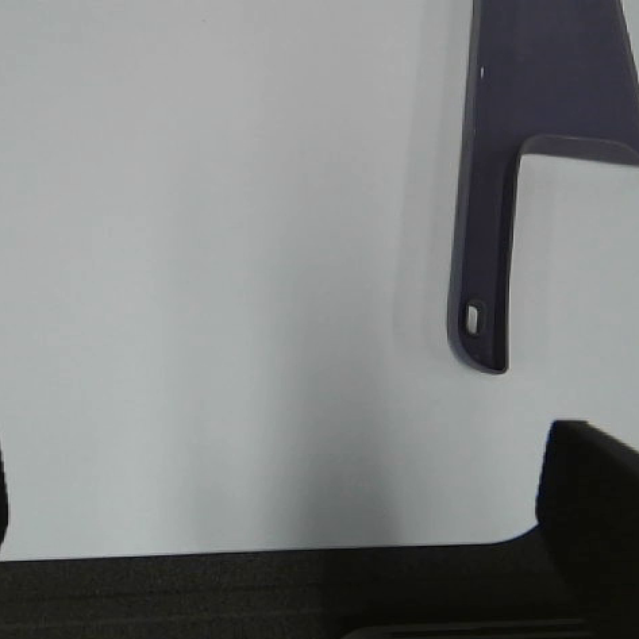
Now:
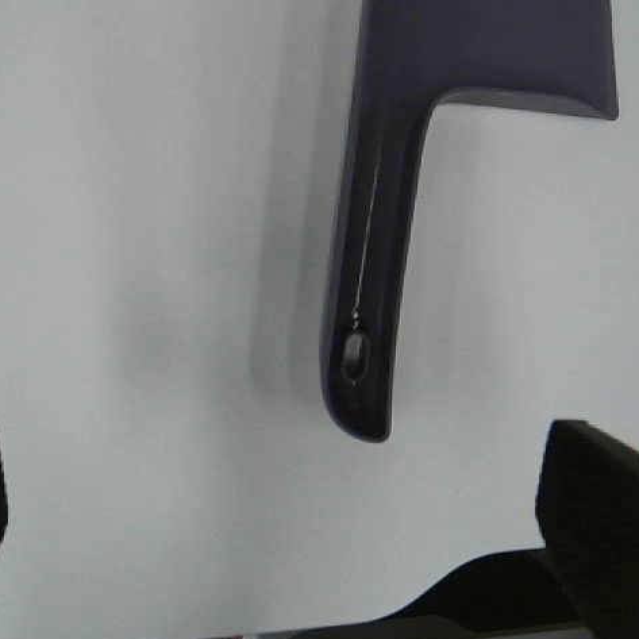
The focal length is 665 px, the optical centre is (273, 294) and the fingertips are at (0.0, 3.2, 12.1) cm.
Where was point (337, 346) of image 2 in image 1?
[462, 312]
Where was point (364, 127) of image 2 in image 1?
[473, 168]
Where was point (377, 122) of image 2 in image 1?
[482, 159]
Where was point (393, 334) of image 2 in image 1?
[505, 304]
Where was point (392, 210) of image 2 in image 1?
[496, 221]
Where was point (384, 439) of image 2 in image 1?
[502, 373]
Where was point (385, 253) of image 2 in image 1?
[494, 247]
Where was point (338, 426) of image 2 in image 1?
[463, 366]
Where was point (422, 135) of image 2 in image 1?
[515, 170]
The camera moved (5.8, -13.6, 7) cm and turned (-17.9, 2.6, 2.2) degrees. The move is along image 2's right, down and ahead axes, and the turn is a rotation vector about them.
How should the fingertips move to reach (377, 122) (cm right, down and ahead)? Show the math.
Same point in image 1: (482, 159)
Lens distortion: small
With the camera's turn undone = (482, 159) rotated by (17.9, -2.6, -2.2) degrees = (463, -85)
Parallax in y = -85 − 122 = -207 px
Pixels from centre = -85 − 294 = -379 px
Depth = (focal length × move down − pixels from centre × move ahead) / parallax = (665 × (-13.6) − (-379) × 7) / (-207) = (-9044 − (-2653)) / (-207) = -6391 / (-207) = 30.9 cm
Right of the camera = (x − centre x) × depth / focal length = (377 − 273) × 30.9 / 665 = 4.8 cm
Down from the camera = (y − centre y) × depth / focal length = (122 − 294) × 30.9 / 665 = -8.0 cm
From the fingertips = (right, down, depth) − fingertips = (4.8, -8.0, 30.9) − (0.0, 3.2, 12.1) = (4.8, -11.2, 18.8) cm
Between the fingers? no
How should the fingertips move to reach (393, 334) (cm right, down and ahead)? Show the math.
Same point in image 1: (505, 304)
Lens distortion: small
With the camera's turn undone = (505, 304) rotated by (17.9, -2.6, -2.2) degrees = (478, 83)
Parallax in y = 83 − 334 = -251 px
Pixels from centre = 83 − 294 = -211 px
Depth = (focal length × move down − pixels from centre × move ahead) / parallax = (665 × (-13.6) − (-211) × 7) / (-251) = (-9044 − (-1477)) / (-251) = -7567 / (-251) = 30.1 cm
Right of the camera = (x − centre x) × depth / focal length = (393 − 273) × 30.1 / 665 = 5.4 cm
Down from the camera = (y − centre y) × depth / focal length = (334 − 294) × 30.1 / 665 = 1.8 cm
From the fingertips = (right, down, depth) − fingertips = (5.4, 1.8, 30.1) − (0.0, 3.2, 12.1) = (5.4, -1.4, 18.0) cm
Between the fingers? no
